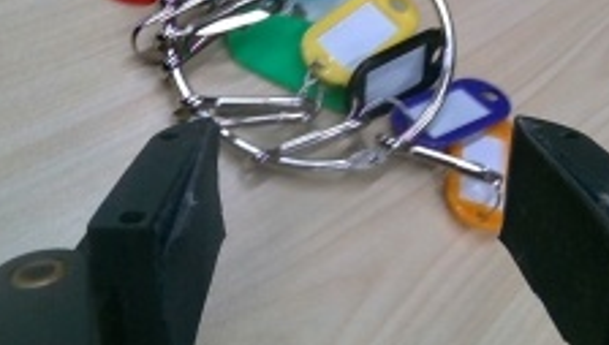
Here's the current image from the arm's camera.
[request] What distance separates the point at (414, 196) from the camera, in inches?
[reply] 7.0 inches, roughly.
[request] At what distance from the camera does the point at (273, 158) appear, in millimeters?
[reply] It's 163 millimeters away.
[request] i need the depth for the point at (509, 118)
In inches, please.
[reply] Around 8.1 inches.
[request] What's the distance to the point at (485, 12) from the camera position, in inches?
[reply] 8.9 inches from the camera.
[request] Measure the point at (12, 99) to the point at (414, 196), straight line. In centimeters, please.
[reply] I get 11.4 centimeters.
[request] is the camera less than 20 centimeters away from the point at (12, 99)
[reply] yes
